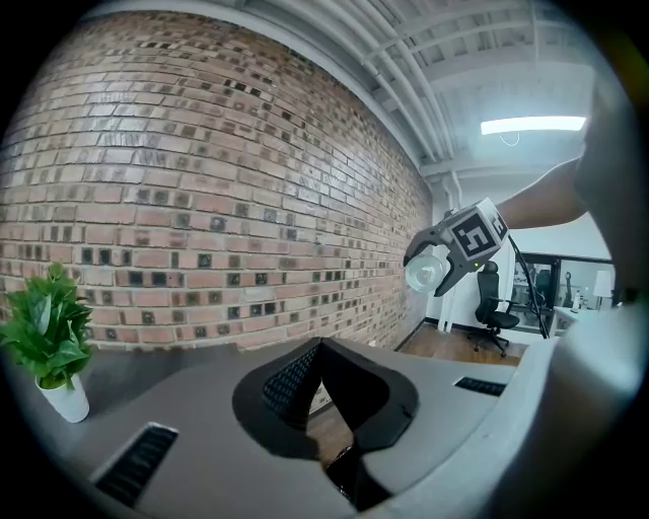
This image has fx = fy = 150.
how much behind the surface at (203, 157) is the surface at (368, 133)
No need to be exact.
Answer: Depth difference is 58 centimetres.
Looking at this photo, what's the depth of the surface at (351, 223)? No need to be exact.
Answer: About 85 centimetres from the camera.
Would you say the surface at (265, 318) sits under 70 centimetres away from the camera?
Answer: Yes.
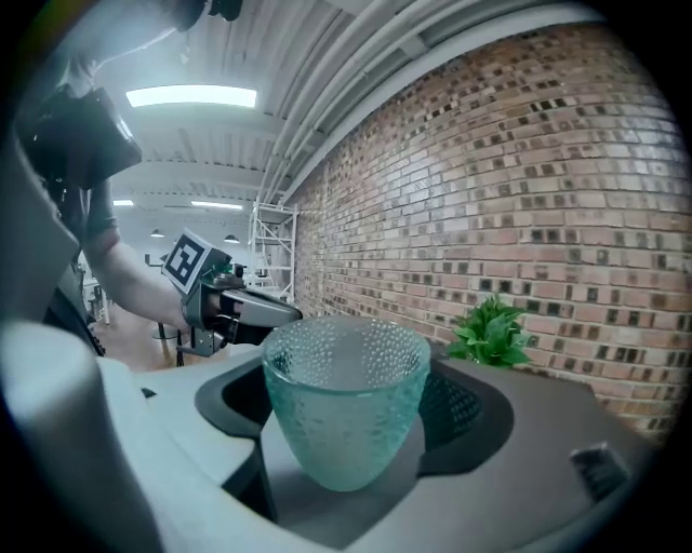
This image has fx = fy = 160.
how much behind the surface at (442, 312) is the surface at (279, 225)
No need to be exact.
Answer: Depth difference is 234 centimetres.
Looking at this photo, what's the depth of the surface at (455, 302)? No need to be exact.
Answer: About 61 centimetres from the camera.
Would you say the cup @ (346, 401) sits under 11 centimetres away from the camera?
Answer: Yes.
